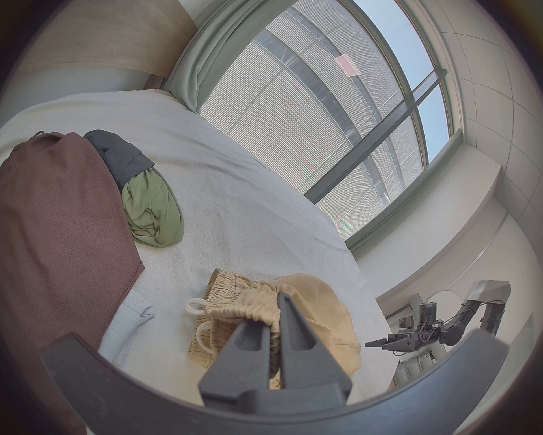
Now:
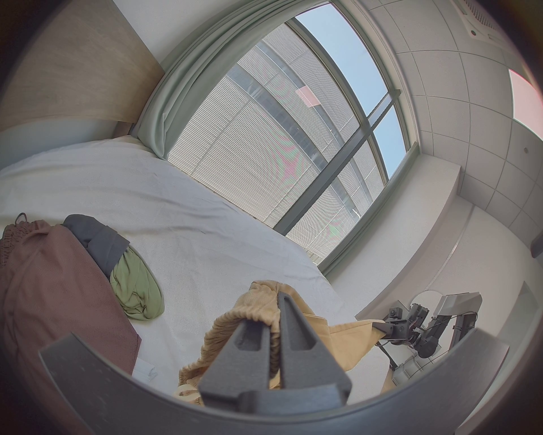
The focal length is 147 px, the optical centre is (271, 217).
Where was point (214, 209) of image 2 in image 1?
[246, 162]
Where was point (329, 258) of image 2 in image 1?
[353, 238]
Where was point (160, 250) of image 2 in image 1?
[187, 181]
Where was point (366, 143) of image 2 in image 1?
[408, 119]
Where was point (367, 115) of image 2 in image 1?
[412, 89]
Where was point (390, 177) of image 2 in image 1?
[430, 161]
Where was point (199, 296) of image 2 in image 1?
[225, 234]
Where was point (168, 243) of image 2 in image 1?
[197, 177]
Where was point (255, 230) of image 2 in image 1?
[287, 191]
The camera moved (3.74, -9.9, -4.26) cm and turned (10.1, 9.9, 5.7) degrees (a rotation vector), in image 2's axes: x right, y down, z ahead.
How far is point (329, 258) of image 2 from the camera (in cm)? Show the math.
In image 1: (353, 238)
Lens distortion: too large to triangulate
Estimated depth ≈ 196.7 cm
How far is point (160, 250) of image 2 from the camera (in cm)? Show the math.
In image 1: (187, 181)
Lens distortion: too large to triangulate
Estimated depth ≈ 33.6 cm
